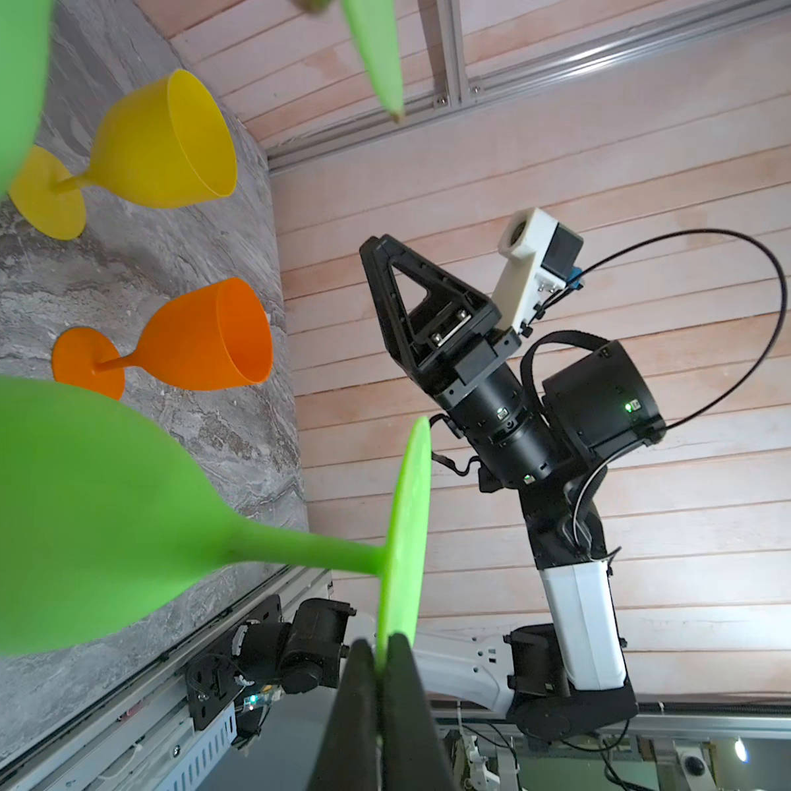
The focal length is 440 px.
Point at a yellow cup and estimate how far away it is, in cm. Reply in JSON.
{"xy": [164, 155], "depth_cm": 31.9}
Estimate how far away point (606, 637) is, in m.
0.40
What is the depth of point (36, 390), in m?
0.13
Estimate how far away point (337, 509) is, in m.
0.86
